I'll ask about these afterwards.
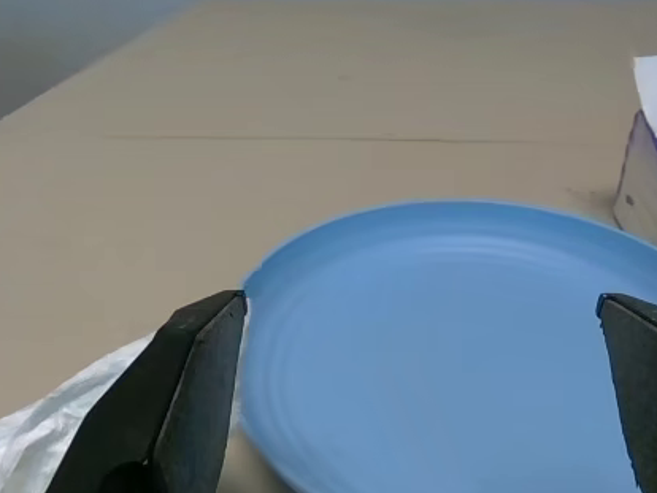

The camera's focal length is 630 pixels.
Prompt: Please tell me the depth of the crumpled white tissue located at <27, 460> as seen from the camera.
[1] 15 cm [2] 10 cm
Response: [1] 15 cm

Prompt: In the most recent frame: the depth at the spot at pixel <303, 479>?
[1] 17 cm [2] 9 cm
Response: [1] 17 cm

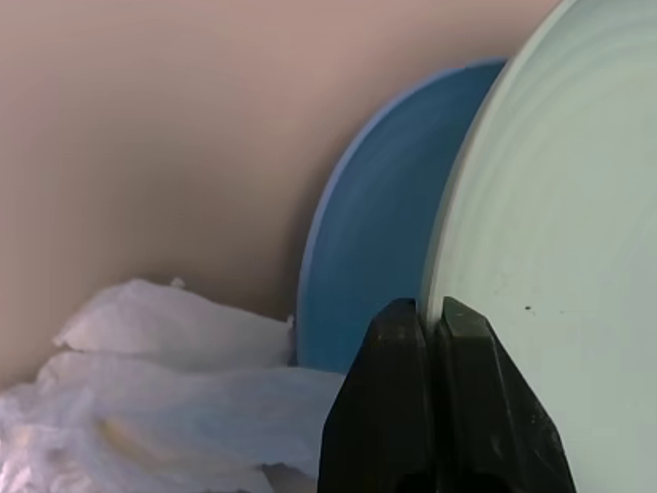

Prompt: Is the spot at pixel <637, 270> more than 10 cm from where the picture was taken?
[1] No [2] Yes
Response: [2] Yes

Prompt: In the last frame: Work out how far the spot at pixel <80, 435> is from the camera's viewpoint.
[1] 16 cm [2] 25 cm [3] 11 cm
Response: [1] 16 cm

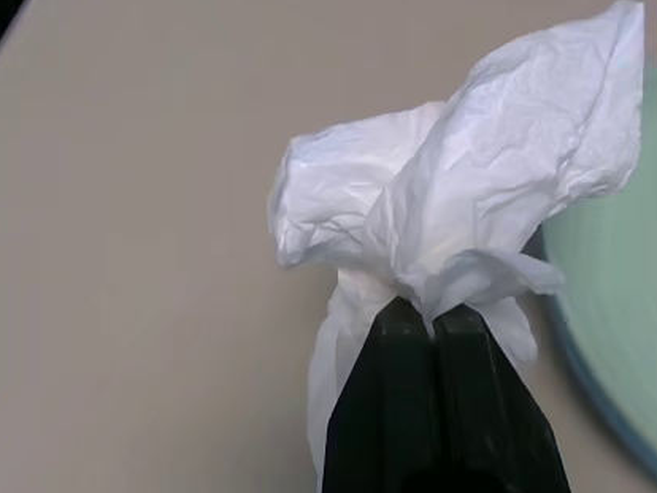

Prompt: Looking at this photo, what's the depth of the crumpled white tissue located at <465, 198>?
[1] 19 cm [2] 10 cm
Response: [2] 10 cm

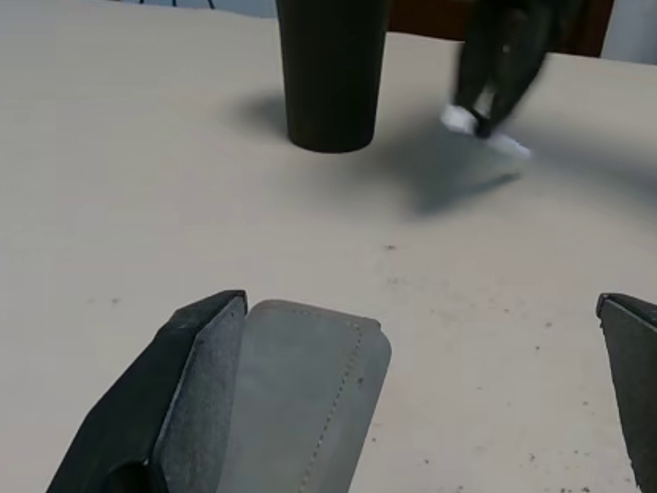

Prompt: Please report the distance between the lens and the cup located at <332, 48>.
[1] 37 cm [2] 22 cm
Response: [1] 37 cm

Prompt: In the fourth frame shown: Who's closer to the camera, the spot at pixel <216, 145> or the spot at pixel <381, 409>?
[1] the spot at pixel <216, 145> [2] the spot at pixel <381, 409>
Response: [2] the spot at pixel <381, 409>

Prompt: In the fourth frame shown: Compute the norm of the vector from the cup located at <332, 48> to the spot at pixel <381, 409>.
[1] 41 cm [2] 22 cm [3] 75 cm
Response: [2] 22 cm

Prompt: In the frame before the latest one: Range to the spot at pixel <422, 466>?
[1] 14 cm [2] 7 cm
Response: [2] 7 cm

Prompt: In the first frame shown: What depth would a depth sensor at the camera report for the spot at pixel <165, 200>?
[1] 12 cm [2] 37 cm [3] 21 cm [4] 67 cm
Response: [2] 37 cm

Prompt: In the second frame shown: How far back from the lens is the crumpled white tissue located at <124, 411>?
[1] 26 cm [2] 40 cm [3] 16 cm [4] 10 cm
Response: [3] 16 cm

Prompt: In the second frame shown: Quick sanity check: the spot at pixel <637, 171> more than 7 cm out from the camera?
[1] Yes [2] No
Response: [1] Yes

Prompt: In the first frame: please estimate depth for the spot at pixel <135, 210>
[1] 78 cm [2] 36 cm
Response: [2] 36 cm

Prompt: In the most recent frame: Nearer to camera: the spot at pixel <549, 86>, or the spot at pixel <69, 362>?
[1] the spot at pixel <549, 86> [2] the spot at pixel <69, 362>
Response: [2] the spot at pixel <69, 362>

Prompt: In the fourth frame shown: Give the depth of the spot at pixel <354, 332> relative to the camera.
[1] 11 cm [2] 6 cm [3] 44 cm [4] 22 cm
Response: [4] 22 cm

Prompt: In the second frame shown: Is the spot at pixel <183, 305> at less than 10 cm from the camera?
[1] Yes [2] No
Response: [2] No

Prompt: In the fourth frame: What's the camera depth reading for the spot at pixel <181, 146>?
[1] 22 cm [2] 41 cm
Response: [2] 41 cm

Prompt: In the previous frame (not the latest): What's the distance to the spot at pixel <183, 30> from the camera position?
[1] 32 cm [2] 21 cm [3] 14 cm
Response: [1] 32 cm

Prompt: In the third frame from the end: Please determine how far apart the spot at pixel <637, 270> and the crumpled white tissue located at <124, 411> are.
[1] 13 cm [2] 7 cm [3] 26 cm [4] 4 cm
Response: [1] 13 cm

